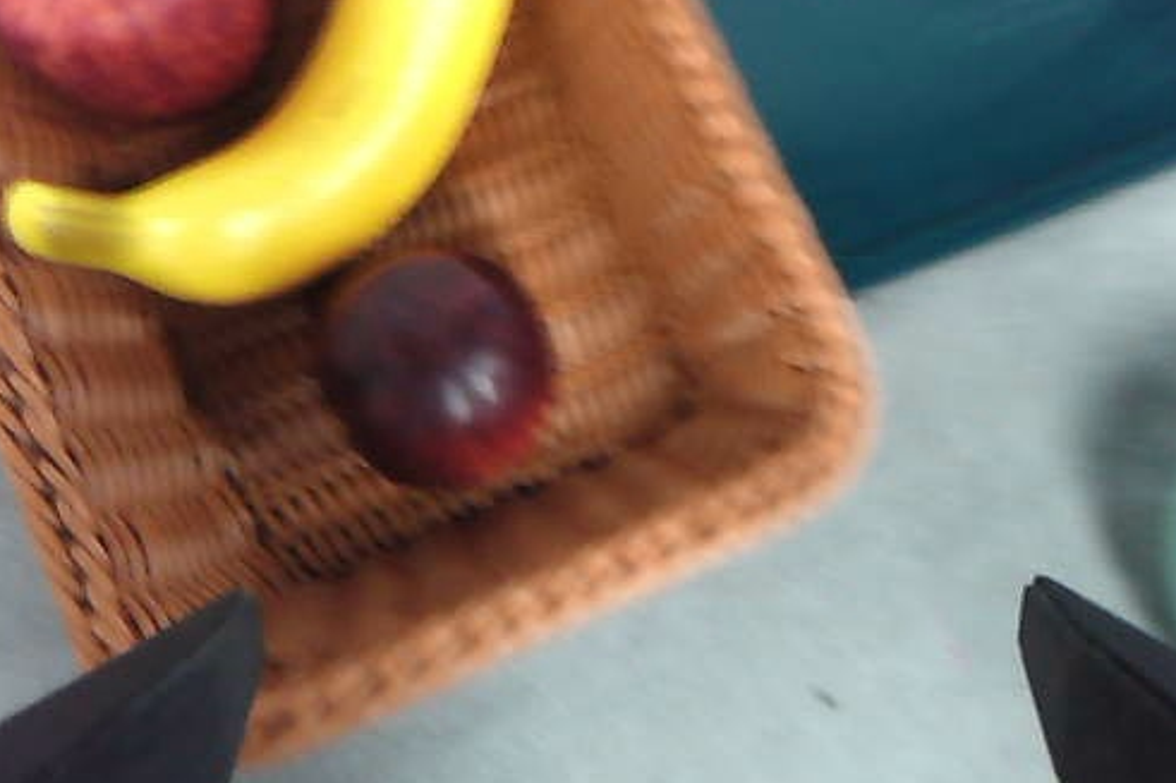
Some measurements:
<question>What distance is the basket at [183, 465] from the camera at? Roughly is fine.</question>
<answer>Approximately 28 centimeters.</answer>
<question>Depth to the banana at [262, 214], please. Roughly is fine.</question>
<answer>The banana at [262, 214] sits about 27 centimeters away.</answer>
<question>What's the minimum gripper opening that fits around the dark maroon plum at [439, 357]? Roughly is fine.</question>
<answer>Best guess: 5 centimeters.</answer>
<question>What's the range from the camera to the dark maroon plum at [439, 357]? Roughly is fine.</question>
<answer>Close to 25 centimeters.</answer>
